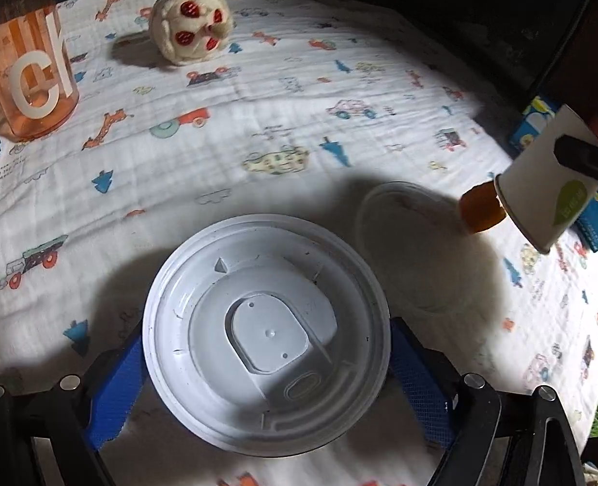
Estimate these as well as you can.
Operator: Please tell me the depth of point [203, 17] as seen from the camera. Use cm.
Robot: 20.3
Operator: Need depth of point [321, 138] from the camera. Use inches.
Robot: 8.9
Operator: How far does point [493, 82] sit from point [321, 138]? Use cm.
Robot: 55.5
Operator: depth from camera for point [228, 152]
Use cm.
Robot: 19.7
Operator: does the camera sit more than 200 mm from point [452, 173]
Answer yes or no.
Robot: Yes.
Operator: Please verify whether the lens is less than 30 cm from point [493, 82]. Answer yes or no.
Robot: No.
